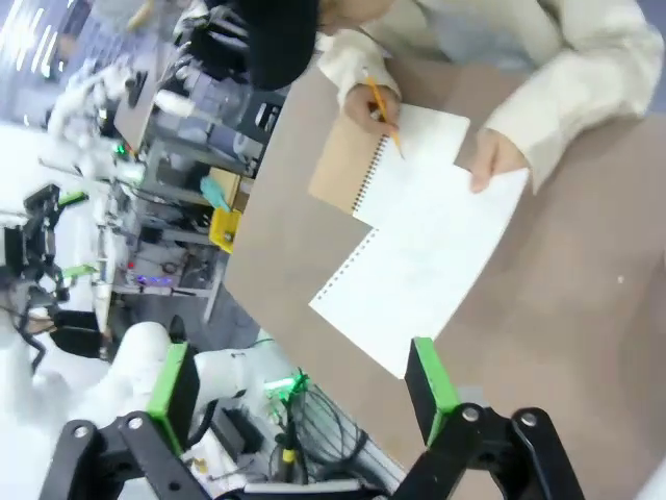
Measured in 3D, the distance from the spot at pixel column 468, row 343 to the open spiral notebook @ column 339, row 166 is 38 centimeters.
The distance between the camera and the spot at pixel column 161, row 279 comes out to 287 centimeters.
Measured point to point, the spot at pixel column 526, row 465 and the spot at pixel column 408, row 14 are 60 centimeters apart.
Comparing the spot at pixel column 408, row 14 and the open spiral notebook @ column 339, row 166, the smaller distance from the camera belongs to the spot at pixel column 408, row 14.
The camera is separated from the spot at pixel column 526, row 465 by 8 centimeters.
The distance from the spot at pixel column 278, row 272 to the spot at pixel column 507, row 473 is 70 centimeters.
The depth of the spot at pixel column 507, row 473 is 8 centimeters.
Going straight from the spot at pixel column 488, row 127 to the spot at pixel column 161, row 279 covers 298 centimeters.
